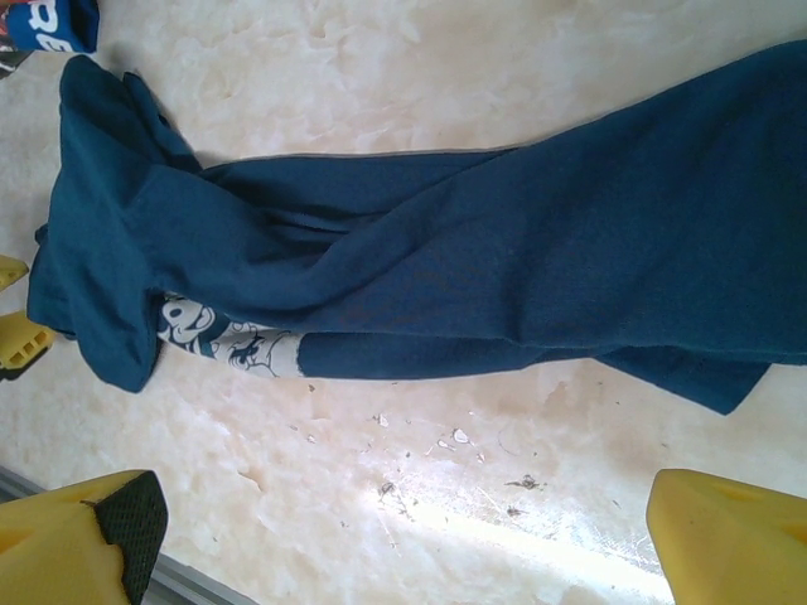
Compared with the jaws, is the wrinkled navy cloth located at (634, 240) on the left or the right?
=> right
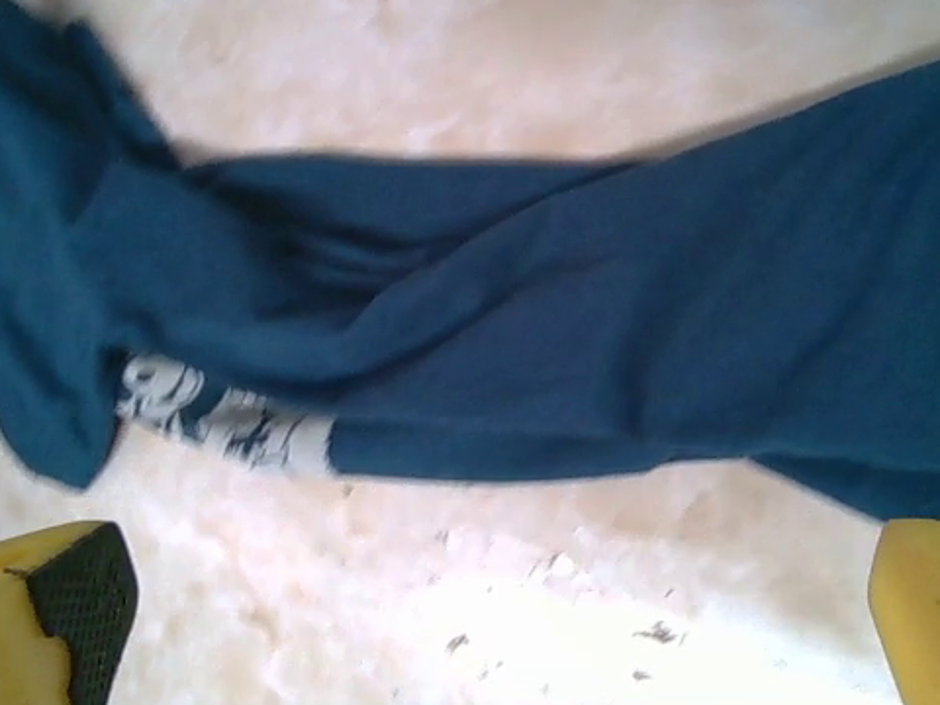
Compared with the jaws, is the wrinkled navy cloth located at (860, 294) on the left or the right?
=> right
